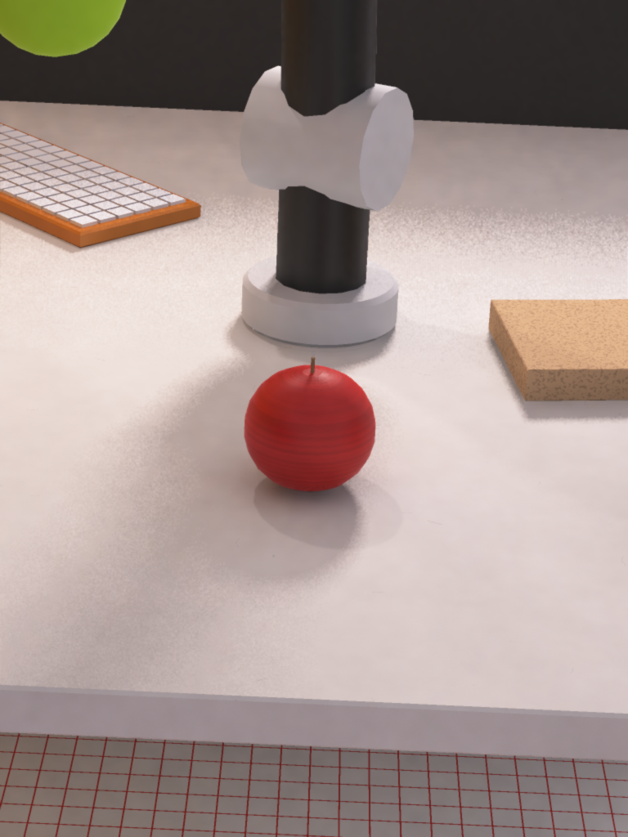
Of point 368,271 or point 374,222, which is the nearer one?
point 368,271

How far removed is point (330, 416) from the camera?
4.390 ft

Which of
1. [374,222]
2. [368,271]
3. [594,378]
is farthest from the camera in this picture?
[374,222]

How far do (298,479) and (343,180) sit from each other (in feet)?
0.952

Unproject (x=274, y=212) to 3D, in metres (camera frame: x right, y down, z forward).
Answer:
(-0.035, -0.179, 1.876)

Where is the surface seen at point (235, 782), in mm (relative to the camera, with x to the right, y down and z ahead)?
(-86, 398, 2351)

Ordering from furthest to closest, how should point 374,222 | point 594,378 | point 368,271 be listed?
point 374,222 > point 368,271 > point 594,378

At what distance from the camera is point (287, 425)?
133.8 centimetres

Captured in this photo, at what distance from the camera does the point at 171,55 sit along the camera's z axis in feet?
6.988

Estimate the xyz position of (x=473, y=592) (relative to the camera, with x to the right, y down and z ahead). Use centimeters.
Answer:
(9.4, 10.2, 127.0)

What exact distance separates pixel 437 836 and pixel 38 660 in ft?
3.853

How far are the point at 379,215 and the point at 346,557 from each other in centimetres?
63.7

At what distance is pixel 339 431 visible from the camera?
52.74 inches

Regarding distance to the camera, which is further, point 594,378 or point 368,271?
point 368,271

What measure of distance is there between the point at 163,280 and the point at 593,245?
379 mm

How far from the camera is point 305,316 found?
158.8 centimetres

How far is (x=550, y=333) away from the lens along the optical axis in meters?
1.581

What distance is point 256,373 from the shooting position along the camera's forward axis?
1552 millimetres

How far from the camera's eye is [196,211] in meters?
1.848

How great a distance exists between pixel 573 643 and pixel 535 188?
82.4 cm

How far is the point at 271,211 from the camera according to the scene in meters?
1.880

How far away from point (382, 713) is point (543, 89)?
111.2 cm
